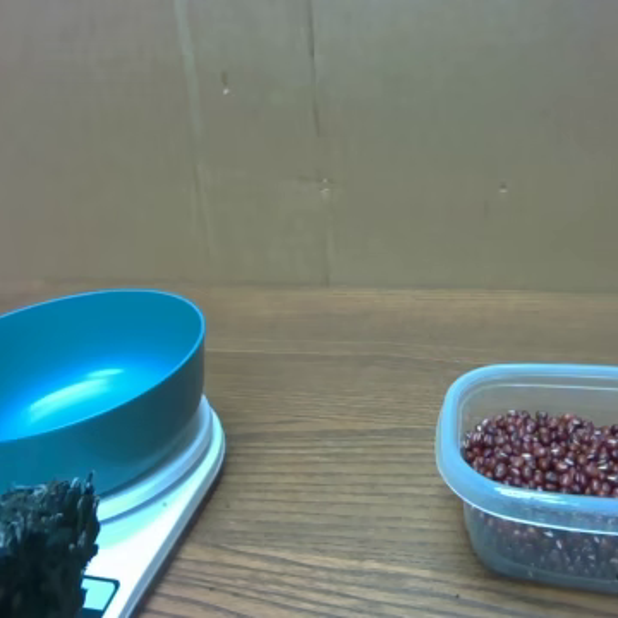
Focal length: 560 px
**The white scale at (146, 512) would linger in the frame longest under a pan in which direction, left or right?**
left

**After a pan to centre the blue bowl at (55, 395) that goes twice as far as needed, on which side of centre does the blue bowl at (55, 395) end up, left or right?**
right

